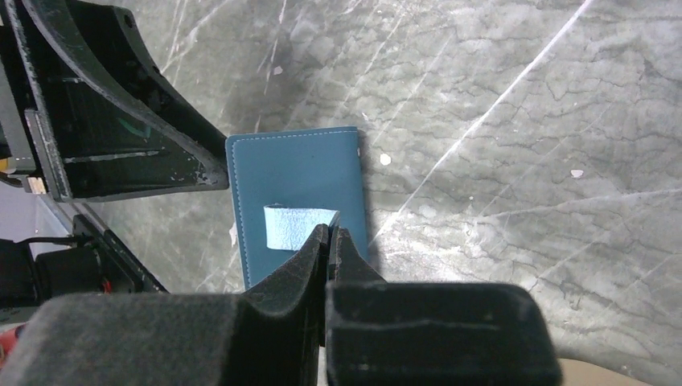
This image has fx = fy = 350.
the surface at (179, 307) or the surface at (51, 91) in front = surface at (179, 307)
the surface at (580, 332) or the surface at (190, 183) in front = surface at (580, 332)
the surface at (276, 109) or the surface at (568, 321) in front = surface at (568, 321)
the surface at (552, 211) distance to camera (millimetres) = 161
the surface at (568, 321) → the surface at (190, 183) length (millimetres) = 207
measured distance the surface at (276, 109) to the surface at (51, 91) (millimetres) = 131
